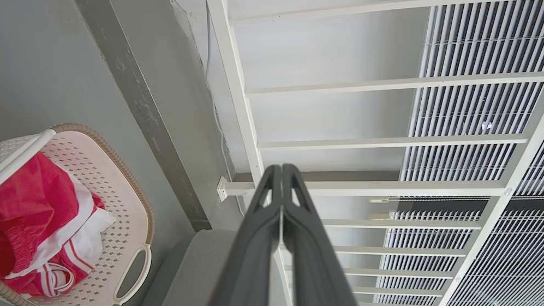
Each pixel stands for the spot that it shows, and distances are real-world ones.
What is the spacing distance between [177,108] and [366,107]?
67.3 cm

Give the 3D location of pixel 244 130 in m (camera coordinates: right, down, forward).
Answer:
(-0.084, -0.069, 0.823)

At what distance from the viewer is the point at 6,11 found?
0.39 metres

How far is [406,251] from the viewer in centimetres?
106.8

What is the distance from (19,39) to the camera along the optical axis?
0.41 metres

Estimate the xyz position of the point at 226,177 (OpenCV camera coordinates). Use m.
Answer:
(-0.190, 0.099, 1.104)

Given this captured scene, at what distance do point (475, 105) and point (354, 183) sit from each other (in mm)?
421

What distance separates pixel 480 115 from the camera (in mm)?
727

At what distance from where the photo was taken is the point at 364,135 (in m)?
1.08

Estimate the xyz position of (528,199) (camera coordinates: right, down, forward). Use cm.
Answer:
(91.9, 16.8, 91.5)

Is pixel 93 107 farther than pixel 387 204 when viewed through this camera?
No

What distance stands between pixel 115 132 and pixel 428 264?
50.85 inches

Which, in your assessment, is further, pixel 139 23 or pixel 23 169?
pixel 139 23

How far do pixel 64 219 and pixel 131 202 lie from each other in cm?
11.5

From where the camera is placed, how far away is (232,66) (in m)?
0.70

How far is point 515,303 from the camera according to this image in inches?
48.96

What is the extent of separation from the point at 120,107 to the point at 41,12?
0.23m

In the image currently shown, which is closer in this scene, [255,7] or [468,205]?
[255,7]

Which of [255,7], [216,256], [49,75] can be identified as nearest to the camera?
[49,75]

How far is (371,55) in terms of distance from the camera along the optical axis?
0.89m

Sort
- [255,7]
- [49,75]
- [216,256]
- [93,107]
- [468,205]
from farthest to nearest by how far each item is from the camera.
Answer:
[468,205]
[255,7]
[216,256]
[93,107]
[49,75]

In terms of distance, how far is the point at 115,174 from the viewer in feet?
1.49

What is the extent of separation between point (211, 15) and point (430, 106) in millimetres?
624
